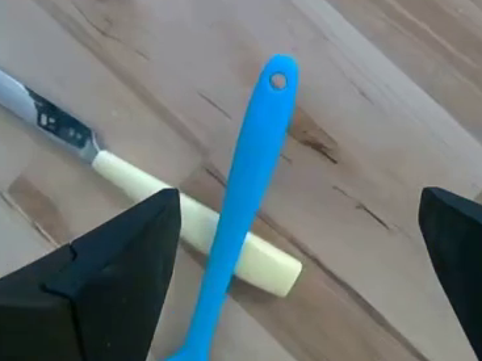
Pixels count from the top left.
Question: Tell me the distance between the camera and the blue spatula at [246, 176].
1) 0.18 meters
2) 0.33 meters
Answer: 1)

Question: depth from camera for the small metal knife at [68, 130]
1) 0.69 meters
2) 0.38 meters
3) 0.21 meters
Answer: 3)

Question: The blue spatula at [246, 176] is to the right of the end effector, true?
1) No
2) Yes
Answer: 1)

